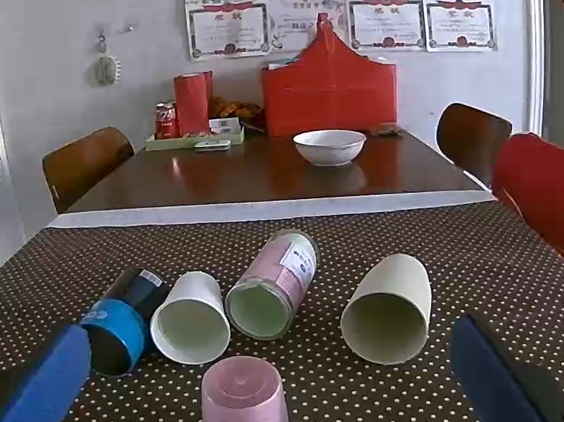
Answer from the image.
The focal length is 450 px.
Input: If this picture were rotated 180 degrees, would the white cup seen at [191, 318] end up to the right or left of the pink labelled cup seen at [276, 284]?
Output: Right
Input: Looking at a transparency of this image from its reverse side, is the white cup seen at [191, 318] to the left or right?
Output: Right
Input: From the camera's view, to catch the pink labelled cup seen at [276, 284] before it topples sideways into the cream cup seen at [388, 309], put the support on its left or right side?
Output: Right
Input: Pushed sideways the short way to the frame's border, which border does the cream cup seen at [388, 309] hit, left or right?
Output: Right
